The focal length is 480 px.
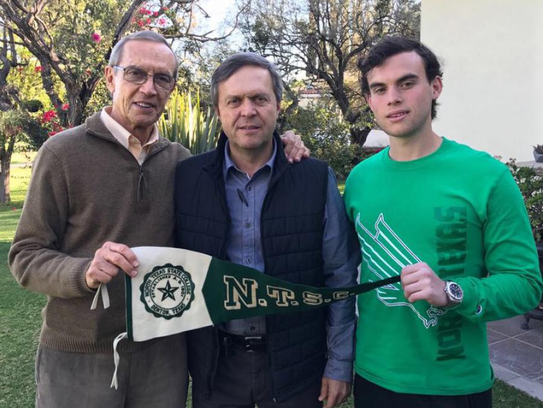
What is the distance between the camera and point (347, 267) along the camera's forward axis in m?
2.34

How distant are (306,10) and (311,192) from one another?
24.1 meters

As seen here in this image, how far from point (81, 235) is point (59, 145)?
1.38ft

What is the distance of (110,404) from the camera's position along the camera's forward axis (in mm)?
2193

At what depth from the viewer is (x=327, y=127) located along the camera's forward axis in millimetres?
11047

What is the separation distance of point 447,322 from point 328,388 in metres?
0.70

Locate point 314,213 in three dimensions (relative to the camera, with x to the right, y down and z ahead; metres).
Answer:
(0.20, 0.04, 2.28)

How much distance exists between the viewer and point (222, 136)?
2506 mm

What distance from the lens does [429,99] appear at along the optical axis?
2.08 meters

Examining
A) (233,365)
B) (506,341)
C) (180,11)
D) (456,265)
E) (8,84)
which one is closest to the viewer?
(456,265)

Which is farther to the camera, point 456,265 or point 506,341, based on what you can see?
point 506,341

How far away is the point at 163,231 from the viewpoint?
7.63 feet

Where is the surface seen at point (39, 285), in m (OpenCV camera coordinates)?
(-1.00, 0.35, 2.08)

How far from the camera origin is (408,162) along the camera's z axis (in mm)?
2066

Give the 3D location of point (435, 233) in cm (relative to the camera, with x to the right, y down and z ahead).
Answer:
(66, 12, 193)

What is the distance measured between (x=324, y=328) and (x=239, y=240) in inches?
24.7

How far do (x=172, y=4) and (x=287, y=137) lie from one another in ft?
36.9

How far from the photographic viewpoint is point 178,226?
2.38 metres

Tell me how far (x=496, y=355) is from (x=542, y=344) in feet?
1.96

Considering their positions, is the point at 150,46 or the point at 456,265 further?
the point at 150,46

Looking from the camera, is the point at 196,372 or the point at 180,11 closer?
the point at 196,372

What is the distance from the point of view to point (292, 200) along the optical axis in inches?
90.0

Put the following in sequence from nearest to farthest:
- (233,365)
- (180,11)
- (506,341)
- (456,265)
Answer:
(456,265) < (233,365) < (506,341) < (180,11)
